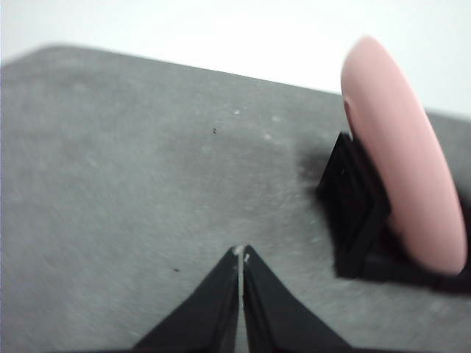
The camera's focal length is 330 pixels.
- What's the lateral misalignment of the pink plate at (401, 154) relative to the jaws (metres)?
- 0.102 metres to the right
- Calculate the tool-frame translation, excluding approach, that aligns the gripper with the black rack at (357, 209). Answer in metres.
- 0.095 metres to the right, then 0.051 metres down
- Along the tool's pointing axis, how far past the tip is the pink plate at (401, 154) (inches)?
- 4.0 inches
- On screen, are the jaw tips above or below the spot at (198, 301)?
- above
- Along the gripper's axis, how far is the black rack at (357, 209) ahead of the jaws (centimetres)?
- 14.4 centimetres
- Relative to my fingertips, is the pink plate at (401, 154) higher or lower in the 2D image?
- higher
